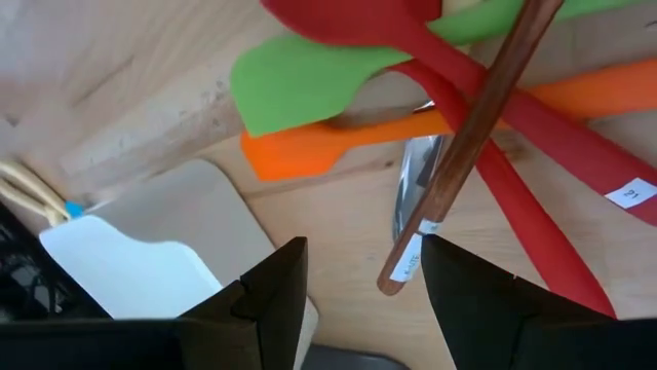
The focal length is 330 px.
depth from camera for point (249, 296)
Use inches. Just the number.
2.6
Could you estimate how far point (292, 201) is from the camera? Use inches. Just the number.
8.8
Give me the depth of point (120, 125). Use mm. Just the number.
262
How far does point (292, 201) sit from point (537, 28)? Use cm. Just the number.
16.3
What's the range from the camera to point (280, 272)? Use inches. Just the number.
3.1
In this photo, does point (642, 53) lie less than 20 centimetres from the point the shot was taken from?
yes
